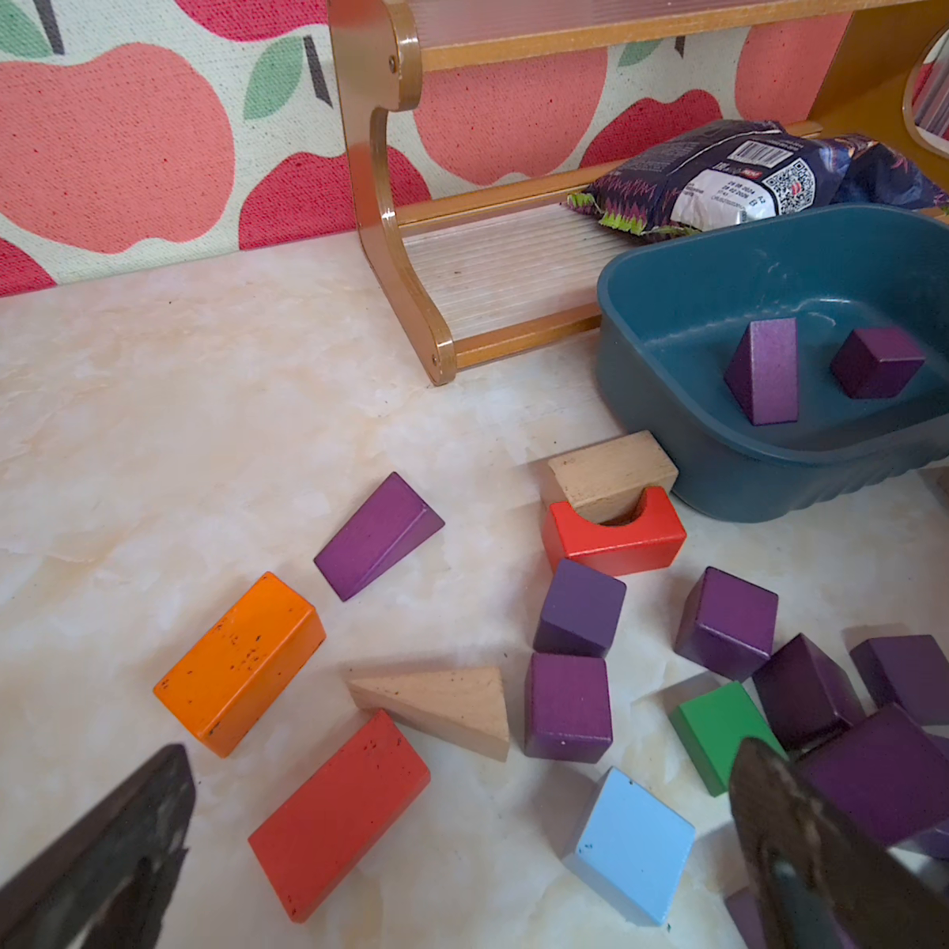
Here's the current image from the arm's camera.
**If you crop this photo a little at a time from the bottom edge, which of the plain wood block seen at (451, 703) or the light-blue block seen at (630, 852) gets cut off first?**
the light-blue block

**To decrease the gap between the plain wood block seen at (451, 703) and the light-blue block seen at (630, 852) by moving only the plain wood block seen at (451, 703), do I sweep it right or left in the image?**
right

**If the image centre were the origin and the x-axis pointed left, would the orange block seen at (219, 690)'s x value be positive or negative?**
positive

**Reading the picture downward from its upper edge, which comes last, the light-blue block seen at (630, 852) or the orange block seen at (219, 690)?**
the light-blue block

